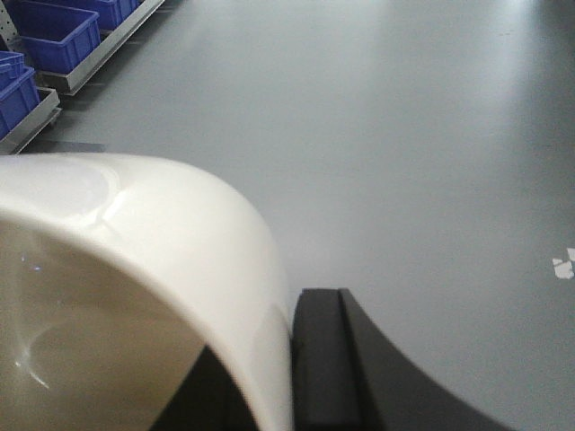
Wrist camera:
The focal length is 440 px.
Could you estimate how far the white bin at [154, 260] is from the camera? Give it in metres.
0.088 m
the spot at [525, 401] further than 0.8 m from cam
yep
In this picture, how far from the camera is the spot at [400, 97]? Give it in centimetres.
199.3 cm
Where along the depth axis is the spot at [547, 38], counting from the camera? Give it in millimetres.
2197 mm
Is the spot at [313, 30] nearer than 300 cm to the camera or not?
yep
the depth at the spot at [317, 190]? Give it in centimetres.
162.8 cm
